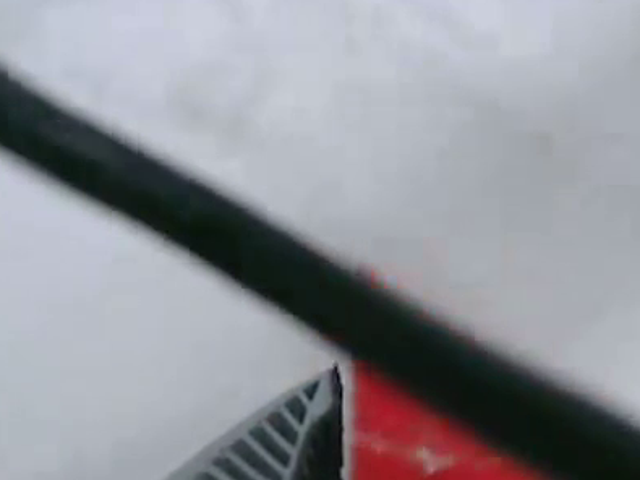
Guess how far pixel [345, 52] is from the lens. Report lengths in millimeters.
133 millimeters.
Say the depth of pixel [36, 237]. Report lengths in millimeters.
136 millimeters.
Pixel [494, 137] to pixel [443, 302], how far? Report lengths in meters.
0.034 meters.
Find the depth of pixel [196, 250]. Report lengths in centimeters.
13.9 centimeters.
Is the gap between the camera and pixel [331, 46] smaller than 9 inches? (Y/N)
Y.
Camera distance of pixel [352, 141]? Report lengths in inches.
5.4 inches.
